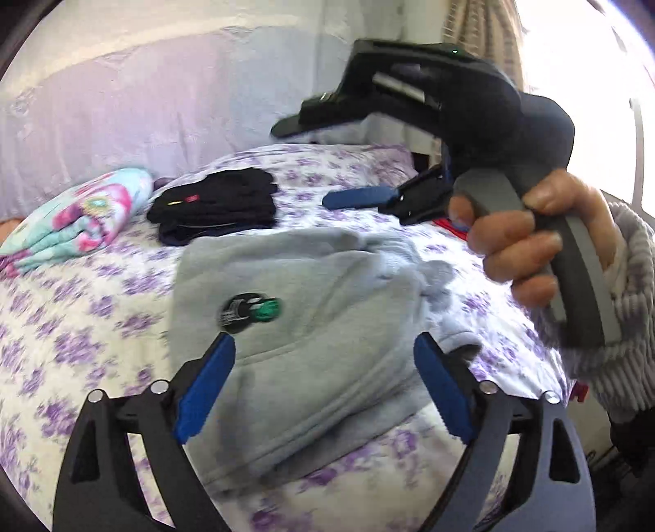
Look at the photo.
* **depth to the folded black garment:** 17.7 inches.
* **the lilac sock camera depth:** Not visible.
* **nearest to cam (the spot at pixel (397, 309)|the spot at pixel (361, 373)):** The spot at pixel (361, 373).
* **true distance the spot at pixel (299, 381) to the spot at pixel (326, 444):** 1.9 inches.
